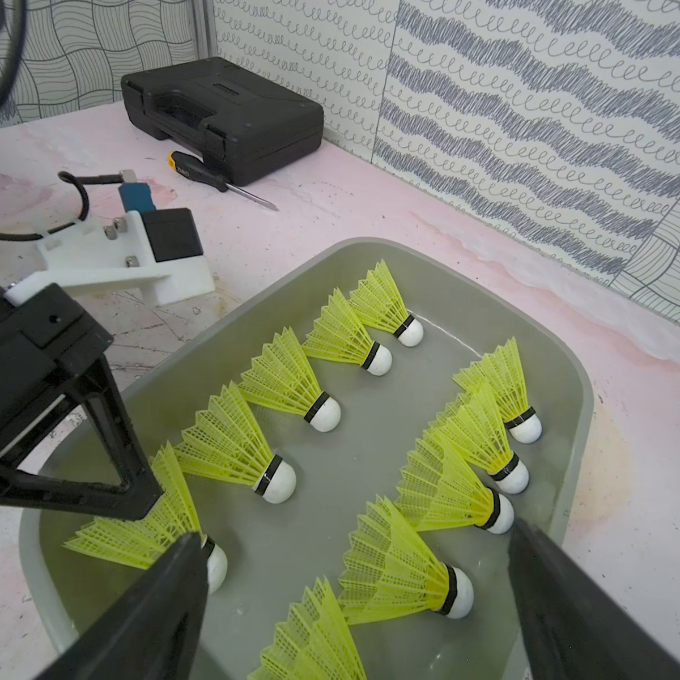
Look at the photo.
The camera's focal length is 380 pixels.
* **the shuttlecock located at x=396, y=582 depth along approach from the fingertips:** 6.5 centimeters.
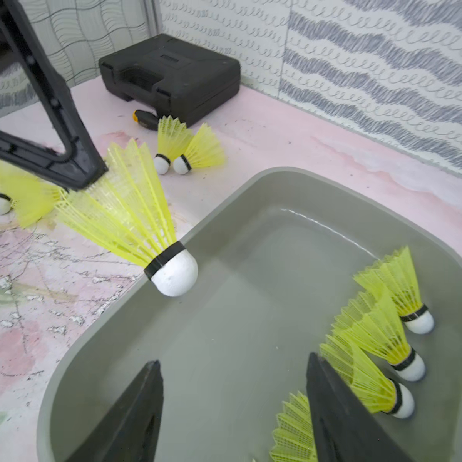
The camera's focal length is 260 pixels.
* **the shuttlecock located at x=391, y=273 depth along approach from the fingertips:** 15.0 centimeters.
